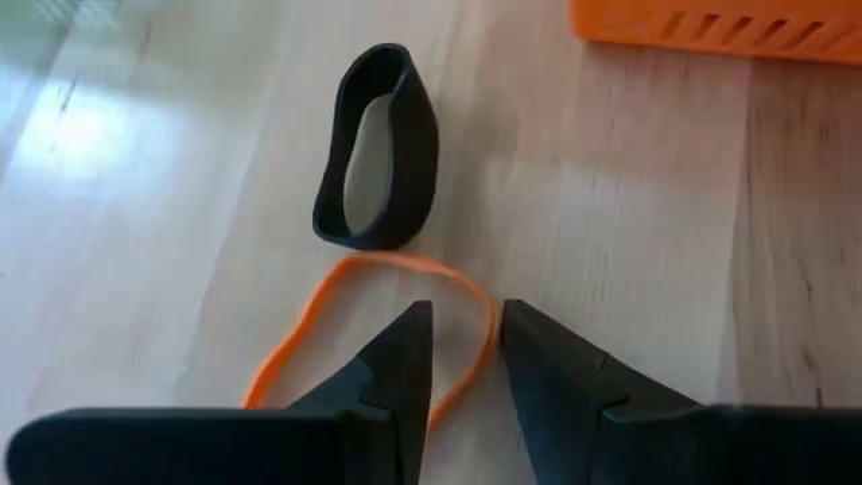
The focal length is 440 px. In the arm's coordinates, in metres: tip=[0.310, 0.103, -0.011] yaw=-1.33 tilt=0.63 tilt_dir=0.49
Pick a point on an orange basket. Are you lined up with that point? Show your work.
Orange basket: at (798, 28)
Going straight down, the gripper lands at: (474, 322)
Error right in the picture ≈ 0.075 m
Error up in the picture ≈ 0.062 m
Picture right, in the arm's axes = (cos(yaw), sin(yaw)) = (cos(-1.33), sin(-1.33)) = (0.238, -0.971)
Picture up, in the arm's axes = (-sin(yaw), cos(yaw)) = (0.971, 0.238)
Move = error right × picture right + error up × picture up = 0.075 × (0.238, -0.971) + 0.062 × (0.971, 0.238) = (0.078, -0.058) m
New position = tip + move = (0.310, 0.103) + (0.078, -0.058) = (0.388, 0.045) m
Distance to move = √(0.078² + (-0.058)²) = 0.097 m
Lined up (within 0.02 m)? 0.097 ≥ 0.02, so no
